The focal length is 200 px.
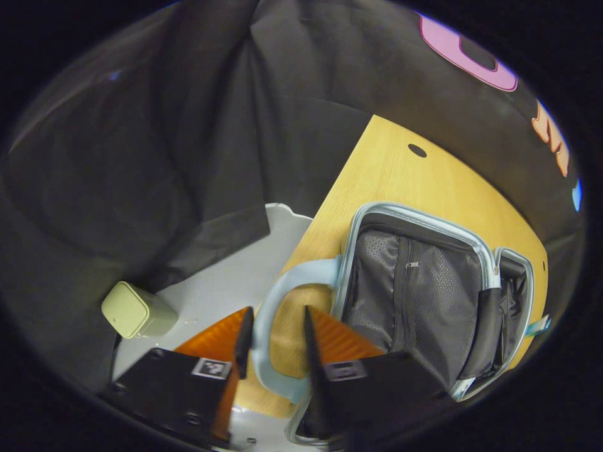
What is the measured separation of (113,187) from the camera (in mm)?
264

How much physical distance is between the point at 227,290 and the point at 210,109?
0.813 metres

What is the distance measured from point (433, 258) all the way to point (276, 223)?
2.962 ft

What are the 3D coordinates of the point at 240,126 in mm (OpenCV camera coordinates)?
(-178, -349, 526)

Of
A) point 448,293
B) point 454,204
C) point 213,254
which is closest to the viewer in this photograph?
point 448,293

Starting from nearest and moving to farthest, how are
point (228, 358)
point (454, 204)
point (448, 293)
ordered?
1. point (228, 358)
2. point (448, 293)
3. point (454, 204)

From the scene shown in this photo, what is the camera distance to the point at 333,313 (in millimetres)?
142

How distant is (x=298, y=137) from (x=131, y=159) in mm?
548

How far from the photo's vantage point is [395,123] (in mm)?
491

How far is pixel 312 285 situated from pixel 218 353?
0.136m

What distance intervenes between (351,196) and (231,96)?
0.459 metres

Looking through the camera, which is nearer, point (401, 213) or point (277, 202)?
point (401, 213)

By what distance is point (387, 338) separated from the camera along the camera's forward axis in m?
0.146

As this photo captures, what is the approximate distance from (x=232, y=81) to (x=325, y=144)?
40.0 centimetres

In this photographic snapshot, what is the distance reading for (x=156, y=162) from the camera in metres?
0.351

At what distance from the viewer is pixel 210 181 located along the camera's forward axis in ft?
1.967

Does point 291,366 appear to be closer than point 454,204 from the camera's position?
Yes

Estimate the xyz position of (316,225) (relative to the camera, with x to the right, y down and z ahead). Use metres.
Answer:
(0.020, 0.000, 0.253)

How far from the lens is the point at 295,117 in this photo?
0.580 m

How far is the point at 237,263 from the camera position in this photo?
35.74 inches

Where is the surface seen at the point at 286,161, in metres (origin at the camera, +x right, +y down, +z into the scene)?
(-0.056, -0.299, 0.773)

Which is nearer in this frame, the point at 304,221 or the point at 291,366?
the point at 291,366

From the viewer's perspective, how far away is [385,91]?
406mm
